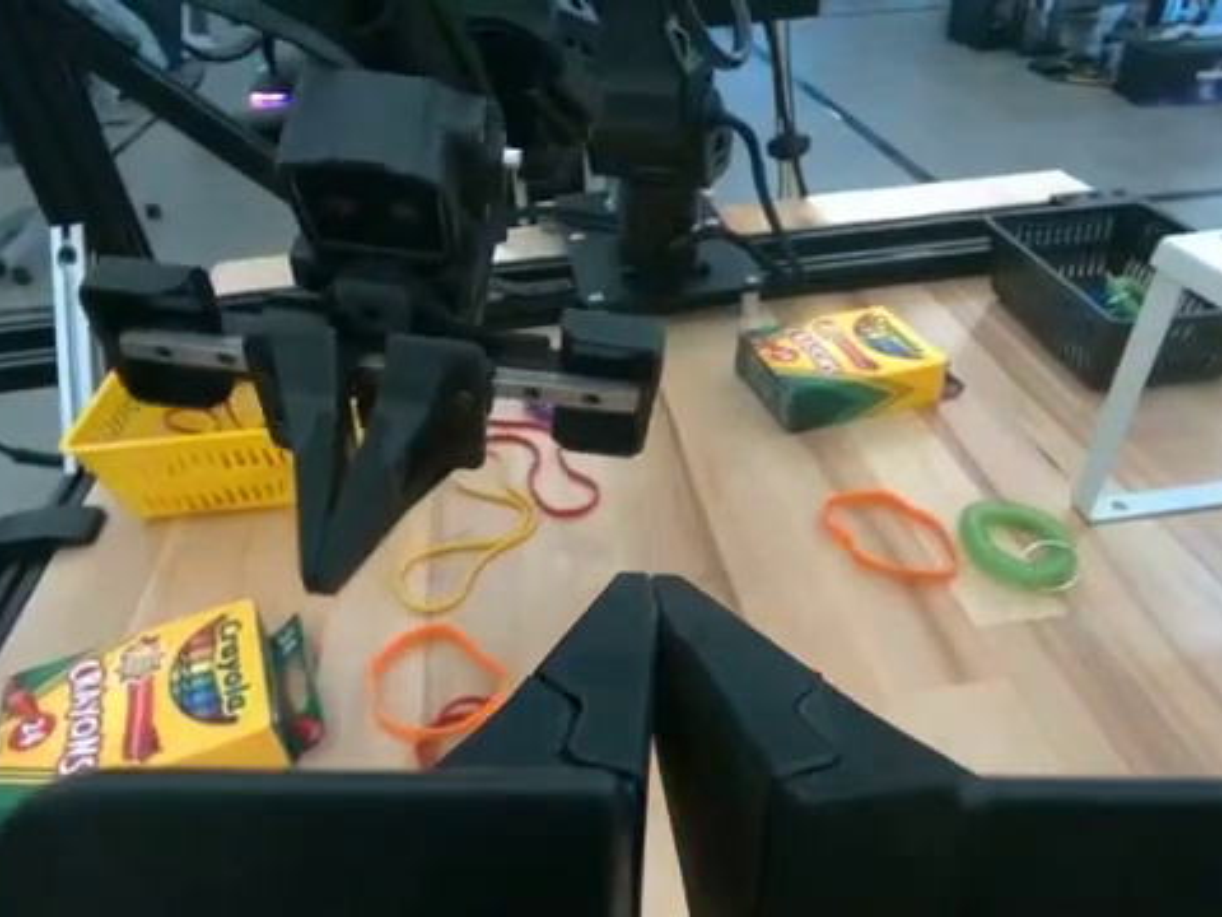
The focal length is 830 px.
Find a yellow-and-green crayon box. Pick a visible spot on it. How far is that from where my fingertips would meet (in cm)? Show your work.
Where the fingertips would meet: at (661, 603), depth ~ 10.9 cm
Yellow-and-green crayon box: at (838, 368), depth ~ 46.0 cm
Forward = object depth - fingertip depth = 46.0 - 10.9 = 35.1 cm
Right of the fingertips ~ 13.3 cm
Down from the fingertips ~ -7.1 cm
Distance = sqrt(forward**2 + right**2 + down**2) = sqrt(35.1**2 + 13.3**2 + (-7.1)**2) = 38.2 cm
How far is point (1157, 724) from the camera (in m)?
0.303
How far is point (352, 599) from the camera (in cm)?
38.2
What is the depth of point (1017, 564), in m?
0.362
